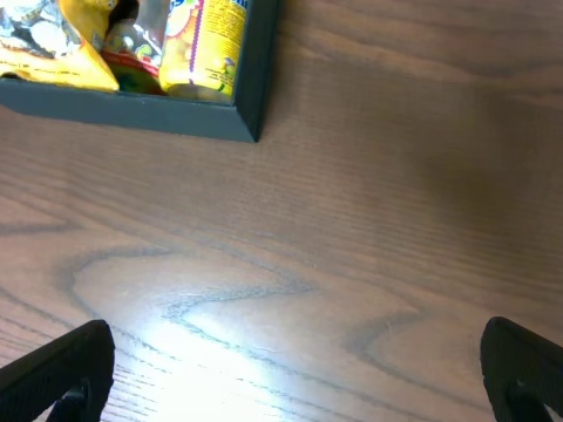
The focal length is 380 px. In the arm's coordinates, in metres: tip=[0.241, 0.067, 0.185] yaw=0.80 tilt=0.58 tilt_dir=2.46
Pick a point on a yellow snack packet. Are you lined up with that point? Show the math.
Yellow snack packet: pixel (28, 39)
Spot straight below the gripper: (308, 295)
Gap right in the picture: about -0.176 m
Gap up in the picture: about 0.164 m
Picture right, in the arm's axes = (cos(yaw), sin(yaw)) = (cos(0.80), sin(0.80)) = (0.697, 0.717)
Picture up, in the arm's axes = (-sin(yaw), cos(yaw)) = (-0.717, 0.697)
Move = gap right * picture right + gap up * picture up = -0.176 * (0.697, 0.717) + 0.164 * (-0.717, 0.697) = (-0.240, -0.012) m
New position = tip + move = (0.241, 0.067) + (-0.240, -0.012) = (0.001, 0.055) m
Distance to move = sqrt((-0.240)^2 + (-0.012)^2) = 0.240 m
Lined up (within 0.02 m)? 0.240 >= 0.02, so no
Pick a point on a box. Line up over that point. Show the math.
Box: pixel (158, 113)
Spot straight below the gripper: (308, 295)
Gap right in the picture: about -0.099 m
Gap up in the picture: about 0.124 m
Picture right, in the arm's axes = (cos(yaw), sin(yaw)) = (cos(0.80), sin(0.80)) = (0.697, 0.717)
Picture up, in the arm's axes = (-sin(yaw), cos(yaw)) = (-0.717, 0.697)
Move = gap right * picture right + gap up * picture up = -0.099 * (0.697, 0.717) + 0.124 * (-0.717, 0.697) = (-0.158, 0.015) m
New position = tip + move = (0.241, 0.067) + (-0.158, 0.015) = (0.083, 0.082) m
Distance to move = sqrt((-0.158)^2 + 0.015^2) = 0.159 m
Already lined up (within 0.02 m)? 0.159 >= 0.02, so no
